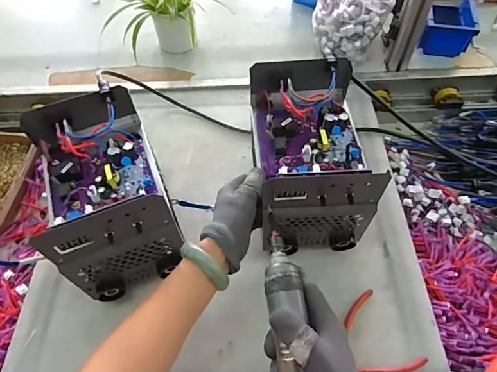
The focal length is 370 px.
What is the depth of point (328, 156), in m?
0.46
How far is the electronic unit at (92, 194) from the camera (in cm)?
52.8
